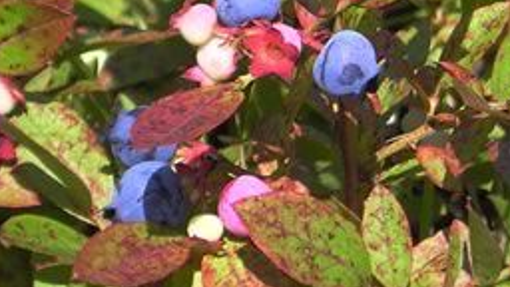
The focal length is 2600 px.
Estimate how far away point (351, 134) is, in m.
0.296
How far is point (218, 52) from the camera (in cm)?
27.7
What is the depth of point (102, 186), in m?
0.311
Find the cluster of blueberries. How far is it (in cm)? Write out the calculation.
Location: (156, 164)
Opposite edges: (122, 220), (341, 30)
Size in pixels = sqrt((341 - 122)^2 + (220 - 30)^2) = 290 px
True size: about 3.0 cm
Distance = focal length * true size / size in pixels = 2600 * 3.0 / 290 = 26.9 cm
